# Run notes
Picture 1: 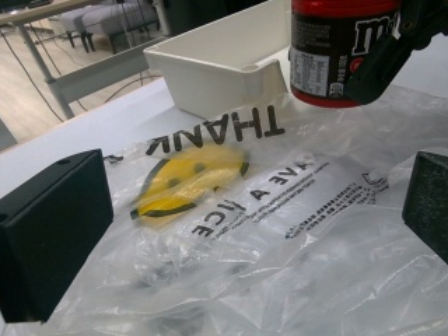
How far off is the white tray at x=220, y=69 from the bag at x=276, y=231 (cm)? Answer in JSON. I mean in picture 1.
{"estimate_cm": 15.5}
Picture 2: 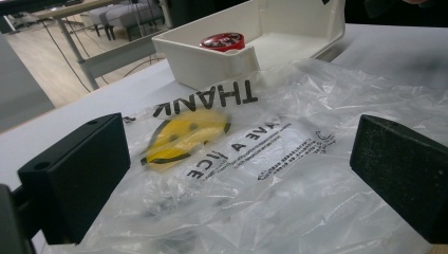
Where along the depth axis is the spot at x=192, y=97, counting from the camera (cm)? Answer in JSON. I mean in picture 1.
{"estimate_cm": 35.5}
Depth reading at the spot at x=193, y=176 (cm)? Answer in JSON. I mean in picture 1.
{"estimate_cm": 26.2}
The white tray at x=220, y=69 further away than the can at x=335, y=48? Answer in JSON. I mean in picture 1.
{"estimate": true}
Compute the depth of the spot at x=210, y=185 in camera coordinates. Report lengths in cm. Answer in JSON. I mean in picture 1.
{"estimate_cm": 25.8}
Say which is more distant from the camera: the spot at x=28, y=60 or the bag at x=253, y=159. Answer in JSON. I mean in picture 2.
{"estimate": "spot at x=28, y=60"}
